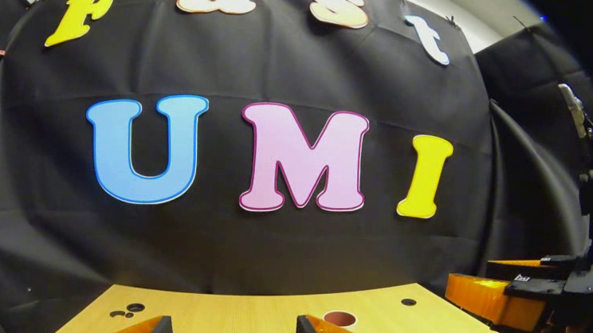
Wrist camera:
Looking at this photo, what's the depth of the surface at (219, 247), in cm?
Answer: 62.0
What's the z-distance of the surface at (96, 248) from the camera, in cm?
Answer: 51.2
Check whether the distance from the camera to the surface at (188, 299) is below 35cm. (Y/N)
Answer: N.
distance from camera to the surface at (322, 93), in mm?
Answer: 690
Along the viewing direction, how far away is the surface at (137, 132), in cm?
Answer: 53.6
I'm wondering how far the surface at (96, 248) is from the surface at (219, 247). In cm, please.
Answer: 36.8
